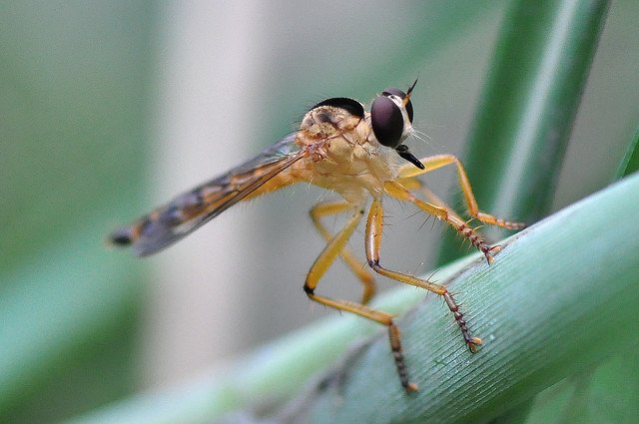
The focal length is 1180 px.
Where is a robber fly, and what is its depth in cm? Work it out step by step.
Position in the image: (346, 173)
Edges: (119, 229), (520, 223)
Size in pixels = √((520 - 119)² + (229 - 223)²) = 401 px
Physical size ≈ 2.0 cm
Distance from the camera = focal length × physical size / size in pixels = 1180 × 2.0 / 401 = 5.9 cm
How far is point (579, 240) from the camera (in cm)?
3.7
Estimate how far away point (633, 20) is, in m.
0.055
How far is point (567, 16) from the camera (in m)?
0.044
